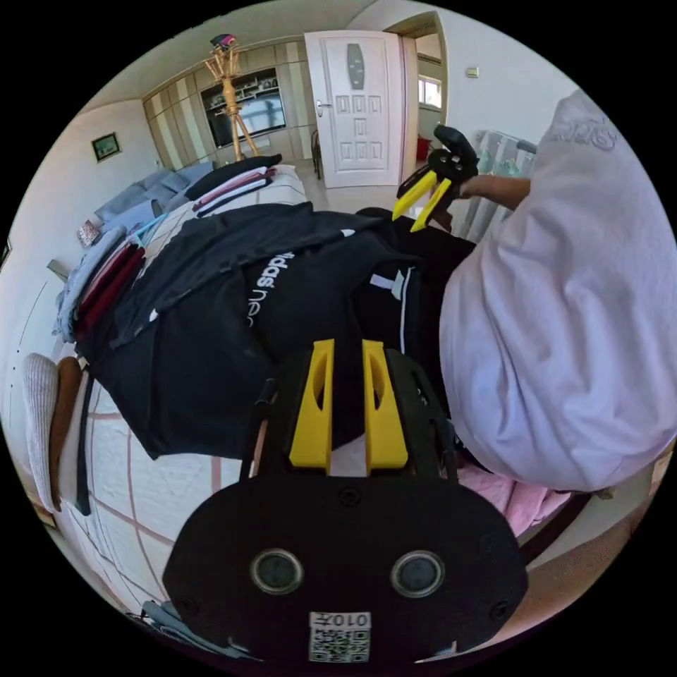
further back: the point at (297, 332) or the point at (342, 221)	the point at (342, 221)
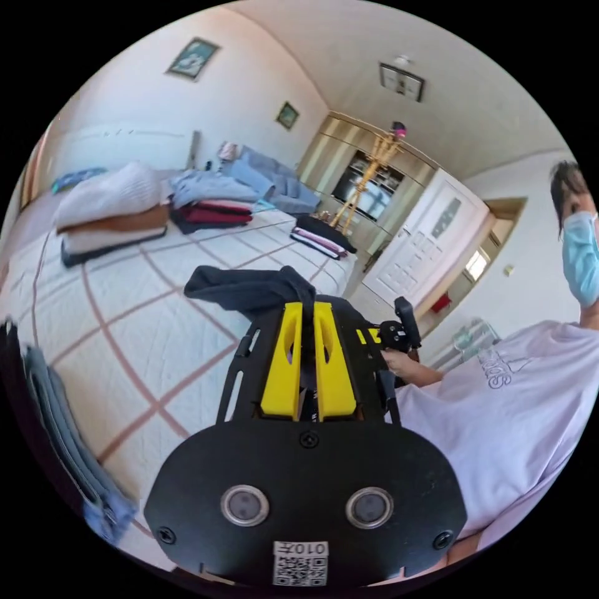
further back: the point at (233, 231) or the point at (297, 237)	the point at (297, 237)
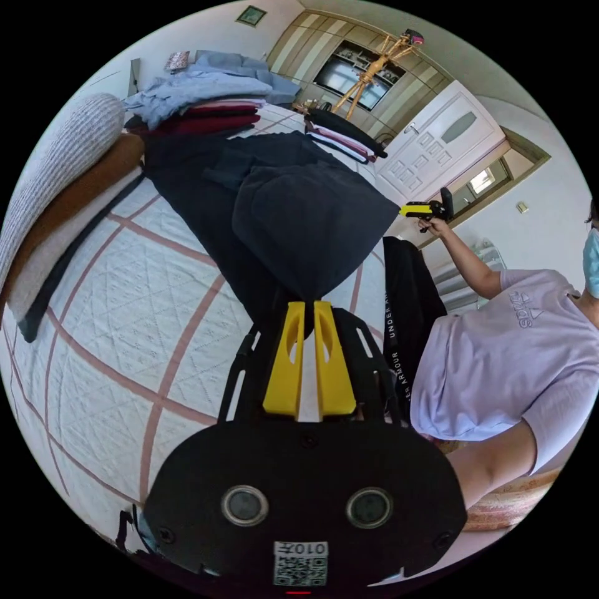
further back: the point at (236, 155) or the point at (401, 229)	the point at (401, 229)
